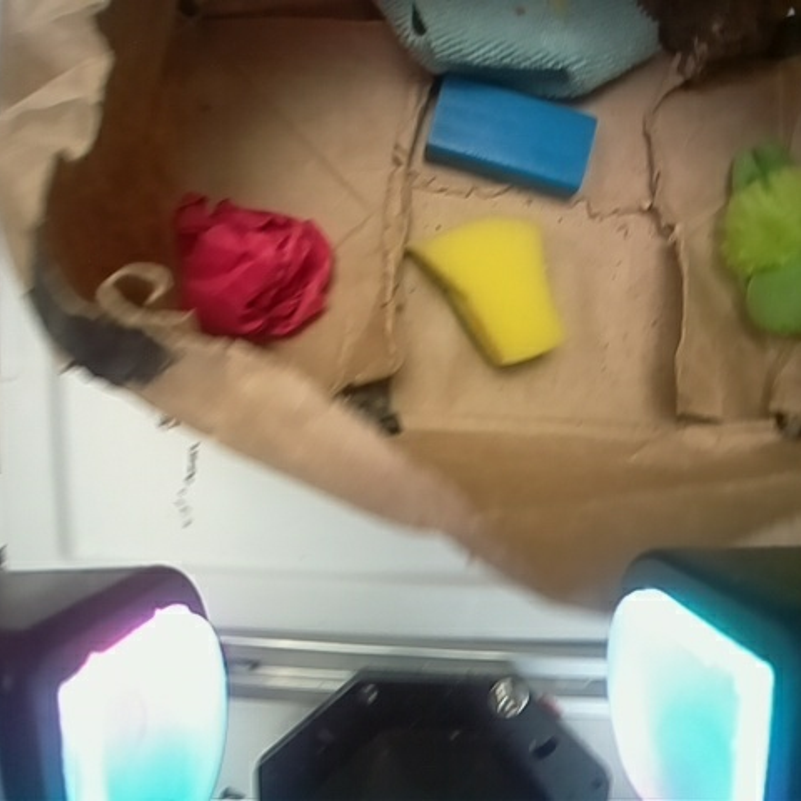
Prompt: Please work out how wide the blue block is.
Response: About 0.032 m across.

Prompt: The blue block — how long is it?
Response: I make the blue block about 0.062 m.

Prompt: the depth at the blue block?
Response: That's 0.211 m.

